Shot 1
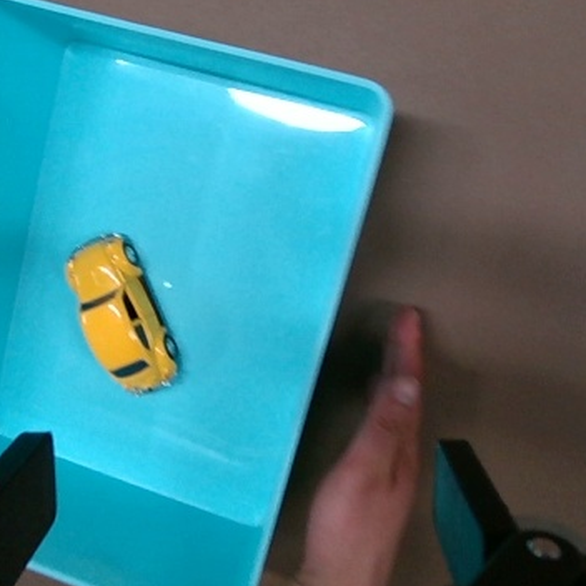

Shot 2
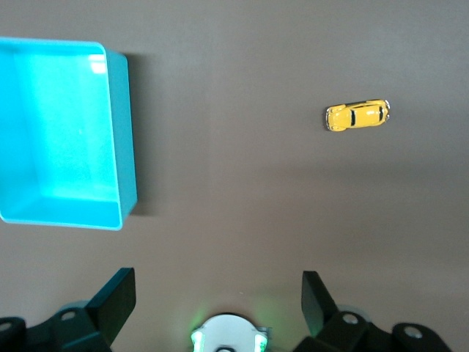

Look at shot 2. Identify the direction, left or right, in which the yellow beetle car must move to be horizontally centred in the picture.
left
